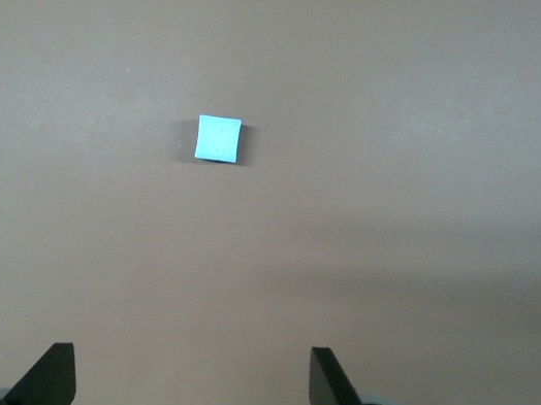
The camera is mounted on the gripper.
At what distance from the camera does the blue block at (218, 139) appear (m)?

That's 0.58 metres.

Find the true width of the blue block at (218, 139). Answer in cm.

6 centimetres, roughly.

